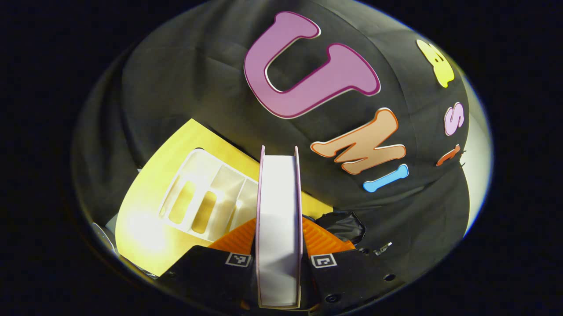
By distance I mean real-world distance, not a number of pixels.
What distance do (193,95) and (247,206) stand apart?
48.4 cm

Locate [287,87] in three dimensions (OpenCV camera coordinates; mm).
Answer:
(14, -205, 305)

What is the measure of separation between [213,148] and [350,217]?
69.0 cm

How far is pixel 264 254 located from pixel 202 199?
1.315 ft

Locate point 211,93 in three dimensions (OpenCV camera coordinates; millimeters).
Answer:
(-233, -253, 377)

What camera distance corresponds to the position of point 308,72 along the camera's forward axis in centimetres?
26.3

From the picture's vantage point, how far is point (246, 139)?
1.782 feet

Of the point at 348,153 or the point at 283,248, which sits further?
the point at 348,153

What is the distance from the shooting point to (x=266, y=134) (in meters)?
0.489

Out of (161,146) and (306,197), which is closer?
(161,146)

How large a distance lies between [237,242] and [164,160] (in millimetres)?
479

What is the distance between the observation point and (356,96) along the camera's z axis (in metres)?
0.298

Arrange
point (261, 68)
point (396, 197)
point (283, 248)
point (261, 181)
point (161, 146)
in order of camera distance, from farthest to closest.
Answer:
1. point (396, 197)
2. point (161, 146)
3. point (261, 68)
4. point (261, 181)
5. point (283, 248)

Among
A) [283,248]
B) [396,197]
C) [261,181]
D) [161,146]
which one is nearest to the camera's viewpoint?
[283,248]

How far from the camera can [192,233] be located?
0.308 m

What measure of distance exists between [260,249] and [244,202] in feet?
1.327

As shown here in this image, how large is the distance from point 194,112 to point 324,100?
0.482 m

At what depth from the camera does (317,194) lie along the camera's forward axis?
2.668 feet

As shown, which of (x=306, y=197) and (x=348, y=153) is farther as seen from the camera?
(x=306, y=197)

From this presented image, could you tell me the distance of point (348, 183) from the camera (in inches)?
26.02

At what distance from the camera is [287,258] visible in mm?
85

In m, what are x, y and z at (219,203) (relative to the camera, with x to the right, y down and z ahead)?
(-0.219, 0.171, 0.440)

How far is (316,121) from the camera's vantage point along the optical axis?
39.3 centimetres
